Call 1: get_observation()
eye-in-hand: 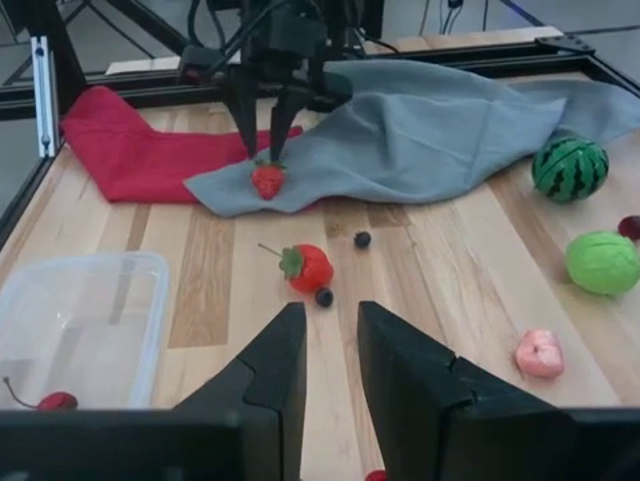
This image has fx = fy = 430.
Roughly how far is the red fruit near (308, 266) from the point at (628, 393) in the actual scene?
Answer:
Approx. 23.4 centimetres
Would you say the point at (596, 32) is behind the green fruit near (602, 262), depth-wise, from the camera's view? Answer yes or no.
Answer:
Yes
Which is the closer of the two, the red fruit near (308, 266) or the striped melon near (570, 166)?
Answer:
The red fruit
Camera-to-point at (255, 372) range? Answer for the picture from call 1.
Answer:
Approx. 6.8 centimetres
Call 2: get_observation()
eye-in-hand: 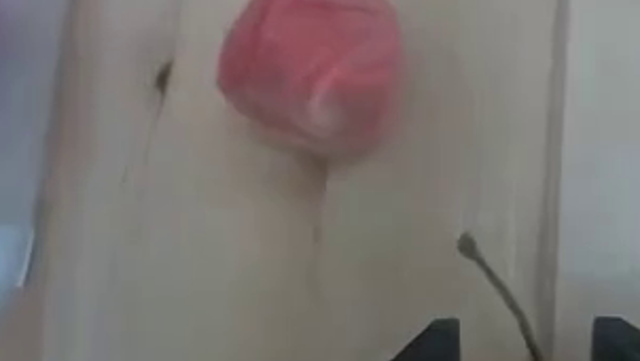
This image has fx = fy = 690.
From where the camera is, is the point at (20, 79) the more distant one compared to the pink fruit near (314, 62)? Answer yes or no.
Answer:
Yes
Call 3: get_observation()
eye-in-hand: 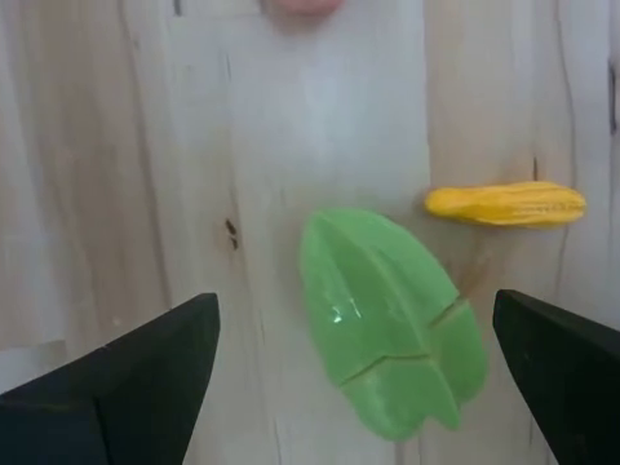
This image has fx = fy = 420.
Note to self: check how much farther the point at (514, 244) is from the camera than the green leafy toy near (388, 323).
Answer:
Approx. 4.1 centimetres
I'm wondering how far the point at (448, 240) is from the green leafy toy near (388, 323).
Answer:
Approx. 5.2 centimetres
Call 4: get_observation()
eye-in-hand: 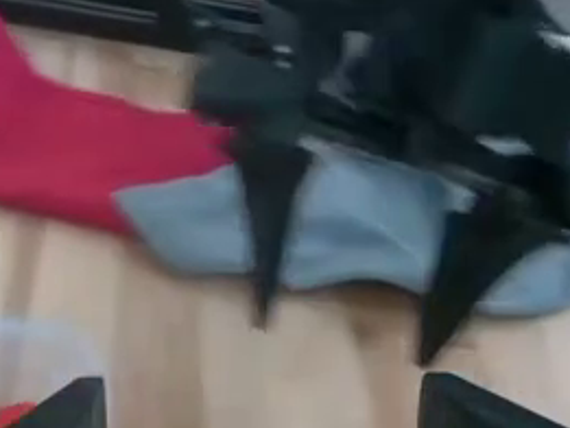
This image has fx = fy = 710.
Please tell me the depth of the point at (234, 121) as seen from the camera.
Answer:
Approx. 25.9 centimetres
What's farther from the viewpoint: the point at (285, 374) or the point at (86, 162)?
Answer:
The point at (86, 162)
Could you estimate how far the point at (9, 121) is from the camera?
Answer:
Approx. 44.0 centimetres
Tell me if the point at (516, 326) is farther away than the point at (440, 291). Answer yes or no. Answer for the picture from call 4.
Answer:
Yes
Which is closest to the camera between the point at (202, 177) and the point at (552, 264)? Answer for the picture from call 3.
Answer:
The point at (202, 177)
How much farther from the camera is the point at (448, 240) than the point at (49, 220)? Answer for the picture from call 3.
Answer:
Approx. 2.7 centimetres
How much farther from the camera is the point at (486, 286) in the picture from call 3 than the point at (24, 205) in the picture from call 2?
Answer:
2.2 centimetres
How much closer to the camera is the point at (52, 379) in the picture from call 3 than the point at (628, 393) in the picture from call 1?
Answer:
23.6 centimetres
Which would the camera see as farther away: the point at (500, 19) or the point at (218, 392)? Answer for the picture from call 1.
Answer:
The point at (500, 19)
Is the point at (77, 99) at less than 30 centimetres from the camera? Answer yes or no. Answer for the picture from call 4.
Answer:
No
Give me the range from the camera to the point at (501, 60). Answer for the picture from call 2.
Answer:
Approx. 12.7 centimetres
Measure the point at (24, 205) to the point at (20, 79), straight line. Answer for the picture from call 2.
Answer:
Approx. 2.4 centimetres
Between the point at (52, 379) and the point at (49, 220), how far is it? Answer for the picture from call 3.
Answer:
Approx. 8.5 centimetres
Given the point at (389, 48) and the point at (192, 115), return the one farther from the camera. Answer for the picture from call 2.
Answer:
The point at (192, 115)
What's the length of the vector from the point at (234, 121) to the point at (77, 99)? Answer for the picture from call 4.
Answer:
Approx. 26.4 centimetres
